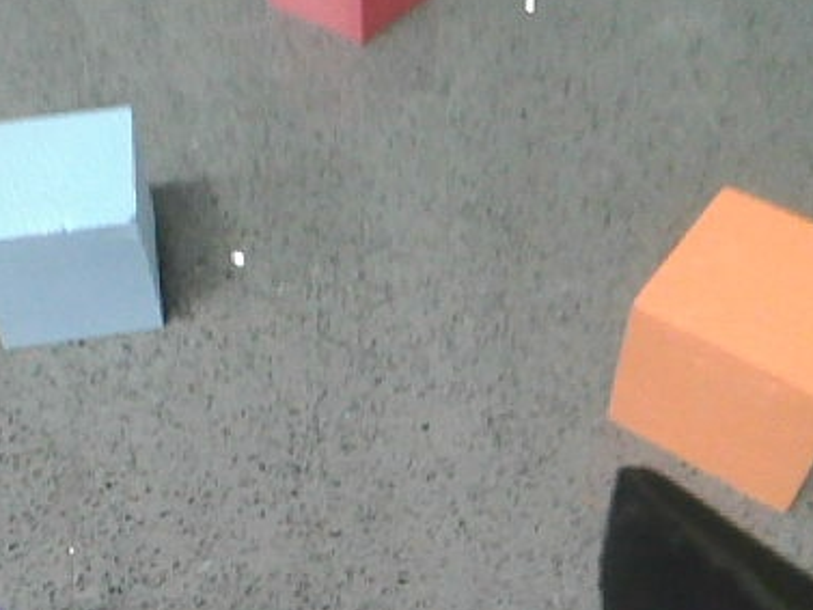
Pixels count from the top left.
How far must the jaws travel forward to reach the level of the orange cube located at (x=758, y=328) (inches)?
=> 7.0
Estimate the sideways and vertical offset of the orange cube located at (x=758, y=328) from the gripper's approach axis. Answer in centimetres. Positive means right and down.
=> [+13.3, +4.9]
